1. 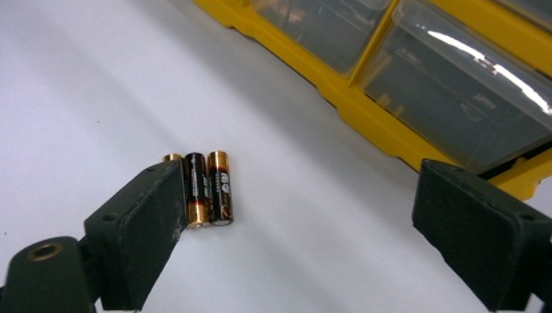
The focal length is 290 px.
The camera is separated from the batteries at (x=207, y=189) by 7.4 in.
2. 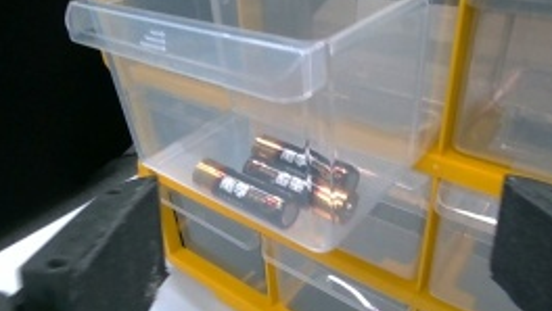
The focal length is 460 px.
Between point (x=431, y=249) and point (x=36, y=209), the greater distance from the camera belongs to point (x=36, y=209).
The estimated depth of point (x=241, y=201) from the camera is 7.1 in.
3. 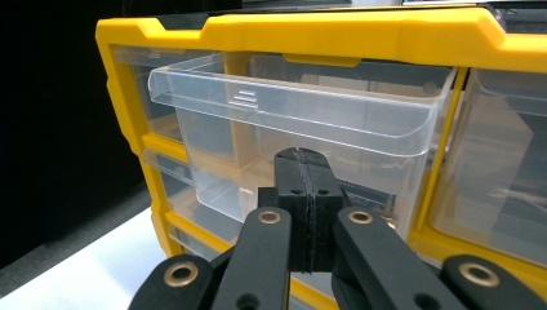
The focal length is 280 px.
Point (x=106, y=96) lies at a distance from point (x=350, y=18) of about 51.6 in.
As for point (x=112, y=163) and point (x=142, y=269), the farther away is point (x=112, y=163).
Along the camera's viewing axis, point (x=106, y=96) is 46.5 in out.
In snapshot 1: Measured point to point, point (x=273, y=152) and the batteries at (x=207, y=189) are 2.3 in apart.
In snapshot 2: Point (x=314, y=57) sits 4.6 in from the camera.
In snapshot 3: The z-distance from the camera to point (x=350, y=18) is 4.5 in.
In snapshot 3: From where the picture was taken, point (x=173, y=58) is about 7.2 in away.
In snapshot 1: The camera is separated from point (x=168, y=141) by 8.2 in.
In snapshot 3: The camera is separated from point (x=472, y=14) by 3.5 in.
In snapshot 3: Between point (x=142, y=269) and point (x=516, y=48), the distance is 17.5 in.
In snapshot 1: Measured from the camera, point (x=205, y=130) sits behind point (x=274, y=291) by 1.8 in.
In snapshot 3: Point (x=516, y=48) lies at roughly 3.4 in from the camera.
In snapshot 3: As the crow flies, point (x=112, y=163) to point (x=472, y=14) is 57.6 in.
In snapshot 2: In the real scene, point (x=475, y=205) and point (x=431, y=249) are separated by 1.8 in, point to point.
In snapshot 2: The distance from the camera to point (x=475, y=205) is 8.2 in.
